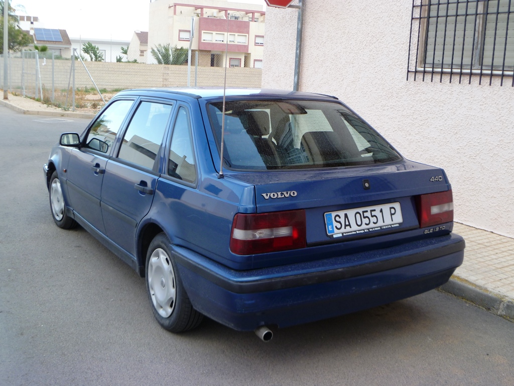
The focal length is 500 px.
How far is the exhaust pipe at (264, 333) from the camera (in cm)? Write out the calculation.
Edge pixels: (257, 327), (270, 340)
Physical size ≈ 8.4 cm
Size in the image = √((270 − 257)² + (340 − 327)²) = 18 px
Distance from the camera = focal length × physical size ÷ size in the image = 500 × 8.4 ÷ 18 = 233.3 cm
